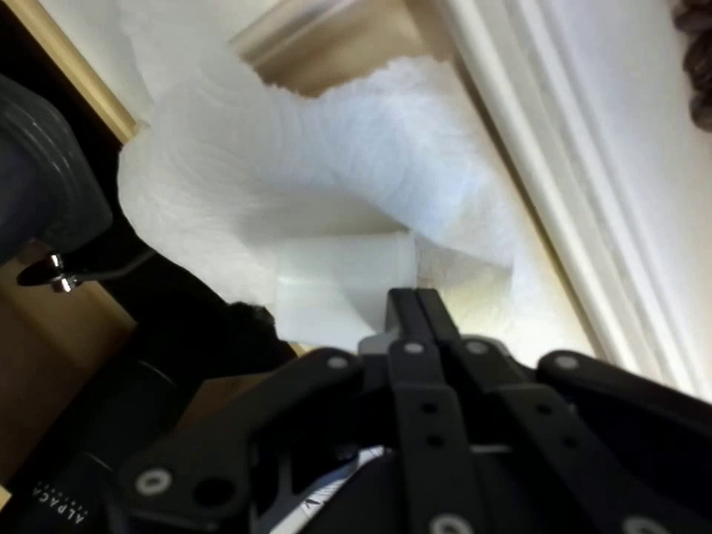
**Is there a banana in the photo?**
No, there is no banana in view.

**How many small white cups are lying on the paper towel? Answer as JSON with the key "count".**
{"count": 1}

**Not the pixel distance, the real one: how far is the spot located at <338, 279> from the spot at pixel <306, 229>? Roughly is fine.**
20 millimetres

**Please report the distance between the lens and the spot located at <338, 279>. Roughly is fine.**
177 millimetres

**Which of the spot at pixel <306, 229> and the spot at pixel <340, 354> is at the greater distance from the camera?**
the spot at pixel <306, 229>

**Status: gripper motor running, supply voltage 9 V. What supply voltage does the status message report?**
9 V

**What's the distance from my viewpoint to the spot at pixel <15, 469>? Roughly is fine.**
251 millimetres

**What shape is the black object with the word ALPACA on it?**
Cylindrical

